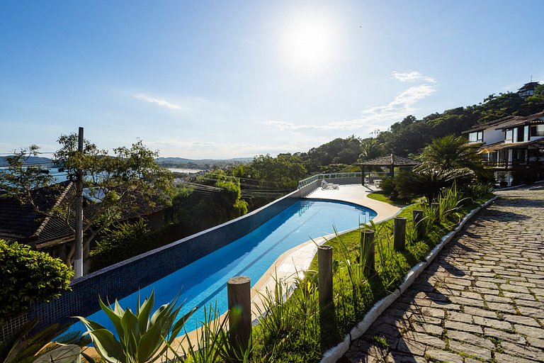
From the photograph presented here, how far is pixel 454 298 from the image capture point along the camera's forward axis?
11.1ft

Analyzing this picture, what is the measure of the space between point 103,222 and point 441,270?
10.4m

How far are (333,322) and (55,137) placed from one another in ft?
31.2

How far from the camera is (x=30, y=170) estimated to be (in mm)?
8391

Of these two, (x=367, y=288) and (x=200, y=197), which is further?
(x=200, y=197)

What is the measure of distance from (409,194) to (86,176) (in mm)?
10215

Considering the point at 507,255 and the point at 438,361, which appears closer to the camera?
the point at 438,361

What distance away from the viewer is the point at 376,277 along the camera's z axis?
381 cm

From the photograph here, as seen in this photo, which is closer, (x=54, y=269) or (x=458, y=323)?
(x=458, y=323)

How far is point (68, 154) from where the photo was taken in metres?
8.25

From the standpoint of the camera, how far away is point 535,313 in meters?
2.96

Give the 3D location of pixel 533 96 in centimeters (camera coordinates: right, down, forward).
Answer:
(4082, -1335, 4319)

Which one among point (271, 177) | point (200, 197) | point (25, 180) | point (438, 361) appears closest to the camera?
point (438, 361)

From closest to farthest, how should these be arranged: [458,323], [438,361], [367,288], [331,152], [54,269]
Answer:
[438,361], [458,323], [367,288], [54,269], [331,152]

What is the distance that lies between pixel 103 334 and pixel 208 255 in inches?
281

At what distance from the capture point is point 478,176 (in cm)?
1259

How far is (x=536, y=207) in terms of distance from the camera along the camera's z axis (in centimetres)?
920

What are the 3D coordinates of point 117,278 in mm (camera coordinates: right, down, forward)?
(-3492, 2182, 6230)

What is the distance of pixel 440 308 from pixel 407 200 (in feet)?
43.1

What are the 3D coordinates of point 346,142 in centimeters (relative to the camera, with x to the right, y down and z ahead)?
(1532, -799, 5716)

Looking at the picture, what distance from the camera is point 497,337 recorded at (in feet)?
8.54

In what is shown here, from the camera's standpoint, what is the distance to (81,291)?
5.40 m

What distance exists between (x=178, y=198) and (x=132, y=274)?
6359mm
